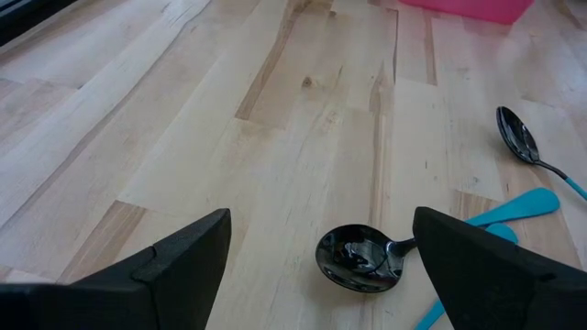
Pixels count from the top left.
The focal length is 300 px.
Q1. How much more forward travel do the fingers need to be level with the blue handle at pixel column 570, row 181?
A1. 11.6 cm

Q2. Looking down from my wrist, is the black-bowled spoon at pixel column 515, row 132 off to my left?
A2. Nope

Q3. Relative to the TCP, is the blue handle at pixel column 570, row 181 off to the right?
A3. Yep

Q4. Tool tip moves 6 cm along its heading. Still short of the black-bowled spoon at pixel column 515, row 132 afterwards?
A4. Yep

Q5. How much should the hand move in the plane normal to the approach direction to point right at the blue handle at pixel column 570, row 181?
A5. 20.3 cm right and 3.3 cm down

